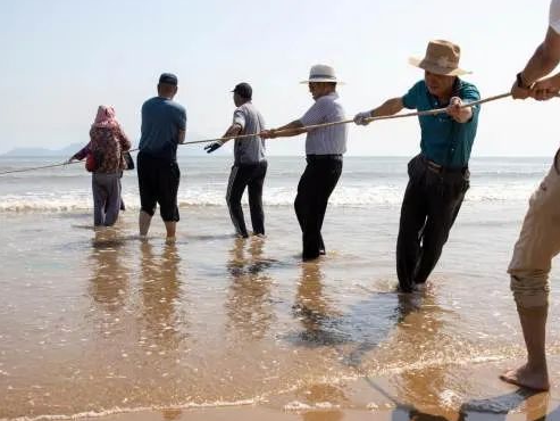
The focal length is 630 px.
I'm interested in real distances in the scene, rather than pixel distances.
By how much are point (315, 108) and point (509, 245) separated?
2952 millimetres

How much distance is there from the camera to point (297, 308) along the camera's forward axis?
4.14 m

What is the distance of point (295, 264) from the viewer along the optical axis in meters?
5.85

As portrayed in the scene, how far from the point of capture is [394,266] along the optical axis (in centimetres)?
579

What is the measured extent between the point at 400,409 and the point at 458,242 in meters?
4.97

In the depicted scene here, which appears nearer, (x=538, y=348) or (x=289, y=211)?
(x=538, y=348)

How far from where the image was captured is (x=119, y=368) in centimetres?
299

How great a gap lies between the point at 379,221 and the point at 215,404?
771 cm

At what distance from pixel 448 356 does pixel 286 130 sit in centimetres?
322

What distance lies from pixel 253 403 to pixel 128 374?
25.9 inches

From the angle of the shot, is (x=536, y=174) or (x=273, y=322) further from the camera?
(x=536, y=174)

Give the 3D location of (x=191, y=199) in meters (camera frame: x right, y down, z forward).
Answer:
(-2.03, -0.26, 14.72)

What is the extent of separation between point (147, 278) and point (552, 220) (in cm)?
352

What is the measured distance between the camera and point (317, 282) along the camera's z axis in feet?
16.4

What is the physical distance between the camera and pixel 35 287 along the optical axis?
4.84m

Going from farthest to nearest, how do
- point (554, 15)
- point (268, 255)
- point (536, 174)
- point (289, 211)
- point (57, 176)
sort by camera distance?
point (536, 174)
point (57, 176)
point (289, 211)
point (268, 255)
point (554, 15)

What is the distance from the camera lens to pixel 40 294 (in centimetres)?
460

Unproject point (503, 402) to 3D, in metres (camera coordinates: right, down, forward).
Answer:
(0.92, 0.79, 2.54)

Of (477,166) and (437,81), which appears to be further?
(477,166)

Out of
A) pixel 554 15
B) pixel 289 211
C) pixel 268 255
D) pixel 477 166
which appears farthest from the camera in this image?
pixel 477 166

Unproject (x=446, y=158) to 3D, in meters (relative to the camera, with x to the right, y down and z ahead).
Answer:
(1.12, -0.35, 4.12)

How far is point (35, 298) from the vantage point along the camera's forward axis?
445 centimetres

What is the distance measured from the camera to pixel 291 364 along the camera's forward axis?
9.92ft
